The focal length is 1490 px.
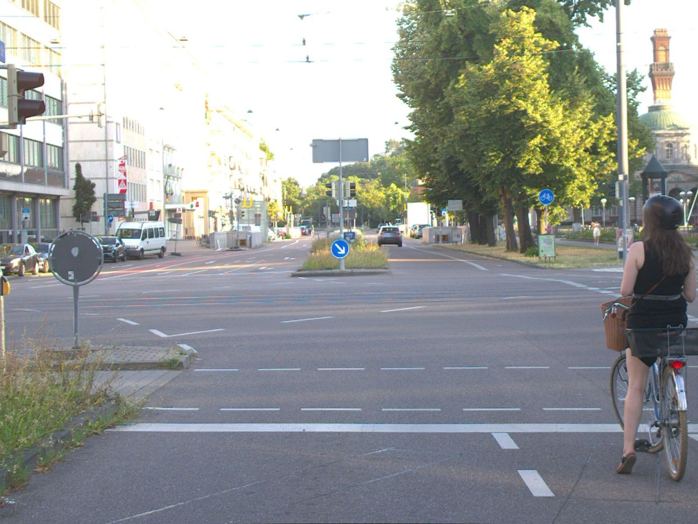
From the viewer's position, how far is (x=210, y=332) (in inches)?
895

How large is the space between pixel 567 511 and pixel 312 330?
14.5m

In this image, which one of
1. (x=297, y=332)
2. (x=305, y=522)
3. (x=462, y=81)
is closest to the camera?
(x=305, y=522)

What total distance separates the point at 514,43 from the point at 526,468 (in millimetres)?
69553

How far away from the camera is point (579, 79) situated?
7570cm

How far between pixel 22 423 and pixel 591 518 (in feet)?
13.3

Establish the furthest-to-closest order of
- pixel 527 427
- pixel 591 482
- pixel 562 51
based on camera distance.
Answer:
pixel 562 51 → pixel 527 427 → pixel 591 482

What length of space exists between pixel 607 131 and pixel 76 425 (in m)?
58.3

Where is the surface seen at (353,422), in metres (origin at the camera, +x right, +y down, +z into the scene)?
(0.04, 1.30, 12.23)

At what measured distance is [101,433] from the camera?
1082cm

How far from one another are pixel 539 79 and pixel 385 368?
1933 inches

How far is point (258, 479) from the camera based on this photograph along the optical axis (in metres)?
9.22

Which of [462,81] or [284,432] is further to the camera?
[462,81]

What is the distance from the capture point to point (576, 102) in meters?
66.8

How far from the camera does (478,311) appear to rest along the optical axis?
87.5 ft

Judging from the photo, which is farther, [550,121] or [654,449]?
[550,121]

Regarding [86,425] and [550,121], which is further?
[550,121]

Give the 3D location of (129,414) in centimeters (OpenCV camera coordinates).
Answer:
(-175, 121, 1197)

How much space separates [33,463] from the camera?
882 centimetres

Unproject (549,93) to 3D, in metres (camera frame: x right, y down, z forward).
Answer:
(8.72, -7.27, 64.87)

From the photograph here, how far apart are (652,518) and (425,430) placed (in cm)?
372

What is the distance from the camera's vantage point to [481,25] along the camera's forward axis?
7345cm

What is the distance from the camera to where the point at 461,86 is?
71712mm
